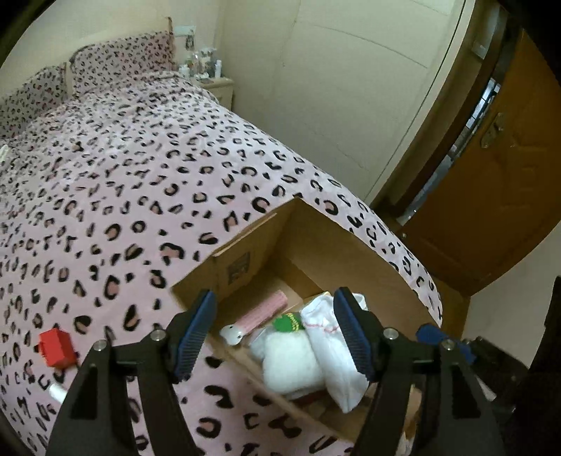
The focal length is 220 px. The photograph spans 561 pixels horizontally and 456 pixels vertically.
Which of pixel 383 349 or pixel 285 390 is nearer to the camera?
pixel 383 349

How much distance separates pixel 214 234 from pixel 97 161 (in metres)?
0.425

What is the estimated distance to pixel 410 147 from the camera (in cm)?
74.0

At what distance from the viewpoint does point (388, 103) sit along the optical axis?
2.261ft

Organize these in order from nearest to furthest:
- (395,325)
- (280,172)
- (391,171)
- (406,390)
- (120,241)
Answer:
(406,390) < (395,325) < (120,241) < (280,172) < (391,171)

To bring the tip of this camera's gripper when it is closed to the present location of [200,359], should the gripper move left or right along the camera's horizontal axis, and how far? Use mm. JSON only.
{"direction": "left", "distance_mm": 100}

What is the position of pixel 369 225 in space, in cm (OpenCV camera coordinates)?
(21.4, -1.9, 45.1)

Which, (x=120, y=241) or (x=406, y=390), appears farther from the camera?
(x=120, y=241)

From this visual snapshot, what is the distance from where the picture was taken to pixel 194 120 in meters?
0.584

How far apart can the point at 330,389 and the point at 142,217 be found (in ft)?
1.264

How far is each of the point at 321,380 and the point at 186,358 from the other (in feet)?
0.546

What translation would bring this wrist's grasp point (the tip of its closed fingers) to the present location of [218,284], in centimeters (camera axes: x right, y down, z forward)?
(-5.4, 1.4, 7.0)

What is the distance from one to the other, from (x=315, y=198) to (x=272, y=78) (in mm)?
1096

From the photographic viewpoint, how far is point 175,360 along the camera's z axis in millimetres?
64

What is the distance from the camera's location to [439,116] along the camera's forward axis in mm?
782

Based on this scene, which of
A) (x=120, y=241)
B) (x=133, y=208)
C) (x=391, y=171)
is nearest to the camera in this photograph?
(x=120, y=241)

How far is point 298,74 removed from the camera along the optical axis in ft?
3.088

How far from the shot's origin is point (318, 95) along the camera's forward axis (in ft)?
3.038

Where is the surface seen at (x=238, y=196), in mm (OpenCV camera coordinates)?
(-67, -70, 400)

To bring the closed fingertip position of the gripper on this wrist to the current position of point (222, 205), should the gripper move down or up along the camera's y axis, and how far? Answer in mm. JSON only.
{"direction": "up", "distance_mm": 88}

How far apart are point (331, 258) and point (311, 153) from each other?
1068mm

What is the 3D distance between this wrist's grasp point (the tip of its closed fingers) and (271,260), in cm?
17.2

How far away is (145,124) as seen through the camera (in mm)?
544

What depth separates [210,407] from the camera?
0.674ft

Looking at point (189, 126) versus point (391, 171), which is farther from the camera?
point (391, 171)

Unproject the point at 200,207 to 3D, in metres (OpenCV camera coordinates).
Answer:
(-0.133, -0.048, 0.368)

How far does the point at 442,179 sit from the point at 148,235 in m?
1.138
